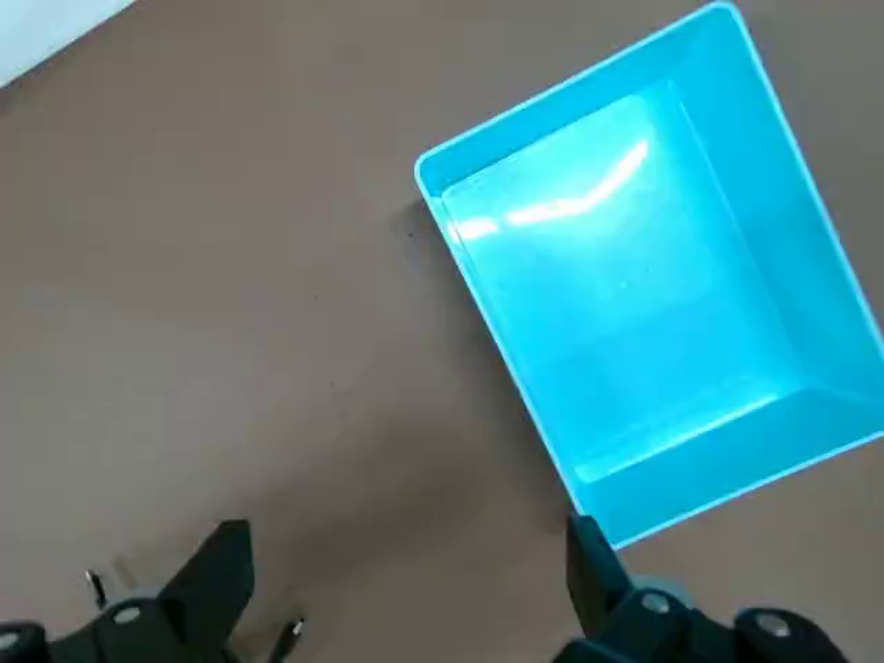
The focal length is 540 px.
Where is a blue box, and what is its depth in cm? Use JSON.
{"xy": [649, 333], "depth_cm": 47.2}
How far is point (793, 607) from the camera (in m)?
0.49
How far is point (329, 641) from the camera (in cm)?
52.3
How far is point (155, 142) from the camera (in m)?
0.49
